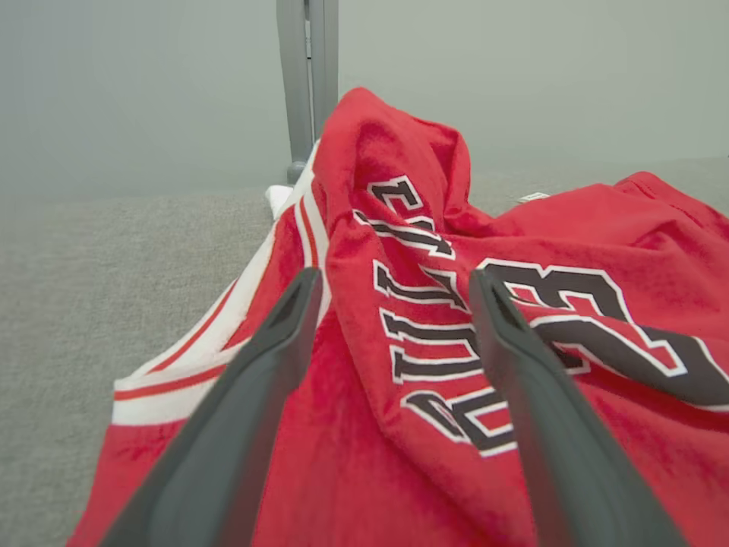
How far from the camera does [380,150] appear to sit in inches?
6.31

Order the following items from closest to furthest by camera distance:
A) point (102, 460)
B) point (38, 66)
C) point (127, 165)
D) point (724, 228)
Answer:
point (102, 460) → point (724, 228) → point (38, 66) → point (127, 165)

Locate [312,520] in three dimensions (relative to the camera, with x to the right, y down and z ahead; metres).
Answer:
(-0.016, 0.076, 0.116)

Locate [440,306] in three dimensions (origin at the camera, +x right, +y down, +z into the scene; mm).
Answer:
(33, 14, 157)

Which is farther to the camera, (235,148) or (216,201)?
(235,148)

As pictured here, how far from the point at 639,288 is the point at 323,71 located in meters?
0.47

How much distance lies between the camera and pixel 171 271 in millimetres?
202

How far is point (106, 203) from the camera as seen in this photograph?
272mm

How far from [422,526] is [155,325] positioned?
0.456 ft

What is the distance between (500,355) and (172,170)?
58.9cm

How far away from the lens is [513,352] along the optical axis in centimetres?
7.6

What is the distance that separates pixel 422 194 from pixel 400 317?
2.31 inches

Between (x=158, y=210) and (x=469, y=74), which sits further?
(x=469, y=74)

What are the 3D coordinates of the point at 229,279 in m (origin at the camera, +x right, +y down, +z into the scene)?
(-0.071, 0.003, 0.199)

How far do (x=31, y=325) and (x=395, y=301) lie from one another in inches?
6.53

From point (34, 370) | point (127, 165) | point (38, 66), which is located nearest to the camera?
point (34, 370)

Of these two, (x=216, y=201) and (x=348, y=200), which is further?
(x=216, y=201)

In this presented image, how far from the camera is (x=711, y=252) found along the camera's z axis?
0.19m

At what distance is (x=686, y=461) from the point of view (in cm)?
12.2

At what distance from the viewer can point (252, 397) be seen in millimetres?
70

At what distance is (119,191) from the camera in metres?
0.55

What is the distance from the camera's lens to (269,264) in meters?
0.18

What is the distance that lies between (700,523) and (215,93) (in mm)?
589
